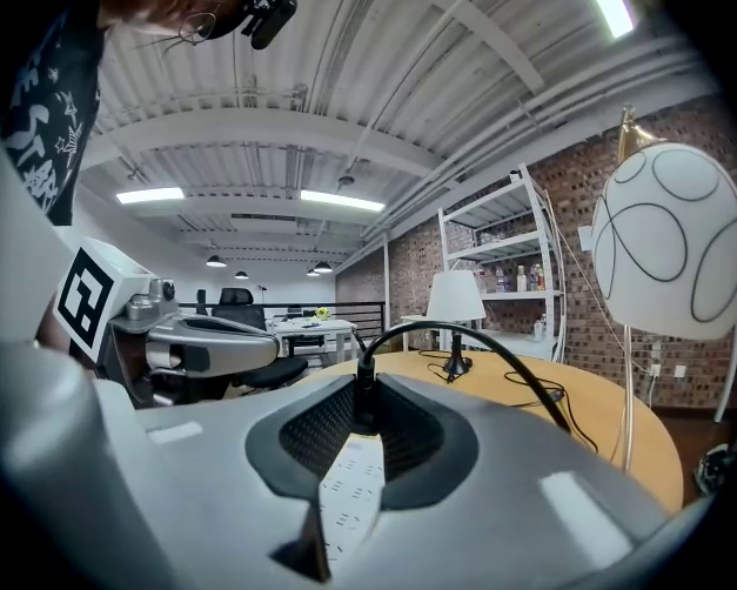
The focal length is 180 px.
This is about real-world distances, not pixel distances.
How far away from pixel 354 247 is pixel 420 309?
239.1cm

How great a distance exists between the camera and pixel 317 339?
2947 mm

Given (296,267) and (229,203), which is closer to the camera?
(229,203)

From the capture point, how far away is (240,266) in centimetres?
404.9

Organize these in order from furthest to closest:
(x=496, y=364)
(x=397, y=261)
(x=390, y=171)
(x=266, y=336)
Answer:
(x=397, y=261) > (x=390, y=171) > (x=496, y=364) > (x=266, y=336)

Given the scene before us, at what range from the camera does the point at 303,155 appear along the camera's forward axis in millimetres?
1655

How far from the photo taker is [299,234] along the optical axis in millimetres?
3781

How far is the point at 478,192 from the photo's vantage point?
63.76 inches

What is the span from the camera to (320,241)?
3.963 metres

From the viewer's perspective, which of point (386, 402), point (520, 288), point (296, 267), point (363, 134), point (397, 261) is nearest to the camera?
point (386, 402)

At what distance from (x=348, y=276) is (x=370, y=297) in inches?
52.15

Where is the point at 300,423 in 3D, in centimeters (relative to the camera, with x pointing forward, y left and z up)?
(5.7, 2.6, -5.0)

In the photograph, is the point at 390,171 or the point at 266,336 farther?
the point at 390,171

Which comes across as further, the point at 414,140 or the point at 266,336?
the point at 414,140

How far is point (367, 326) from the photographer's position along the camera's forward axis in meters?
3.571

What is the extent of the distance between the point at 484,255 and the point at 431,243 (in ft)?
3.605

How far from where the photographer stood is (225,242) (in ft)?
10.729

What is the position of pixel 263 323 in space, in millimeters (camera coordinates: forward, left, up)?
(1391, 905, -254)

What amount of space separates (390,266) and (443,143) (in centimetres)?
224.0

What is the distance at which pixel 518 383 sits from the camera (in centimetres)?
38.6

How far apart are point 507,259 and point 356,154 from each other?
1797mm

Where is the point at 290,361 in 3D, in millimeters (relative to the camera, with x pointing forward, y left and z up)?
(1245, 593, -511)

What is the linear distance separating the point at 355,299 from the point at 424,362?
4.077m
